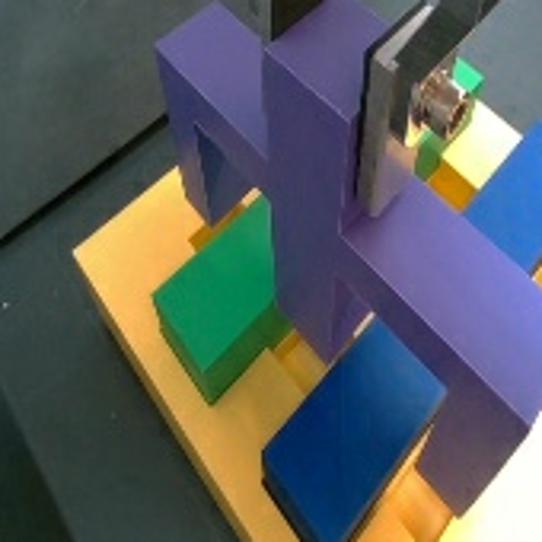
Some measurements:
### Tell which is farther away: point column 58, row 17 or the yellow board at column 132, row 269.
point column 58, row 17

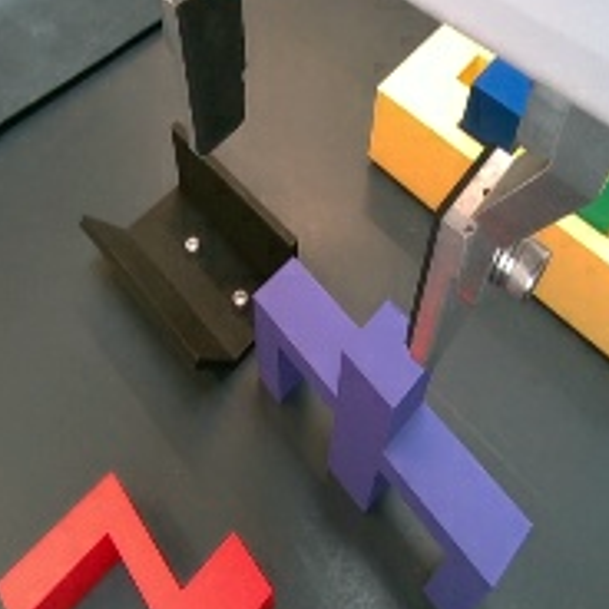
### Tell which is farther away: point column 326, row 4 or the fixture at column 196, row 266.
point column 326, row 4

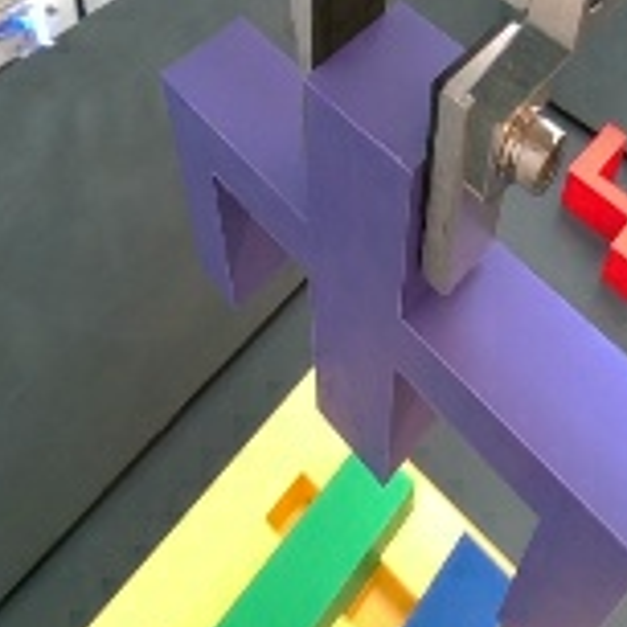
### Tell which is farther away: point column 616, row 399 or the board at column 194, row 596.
the board at column 194, row 596

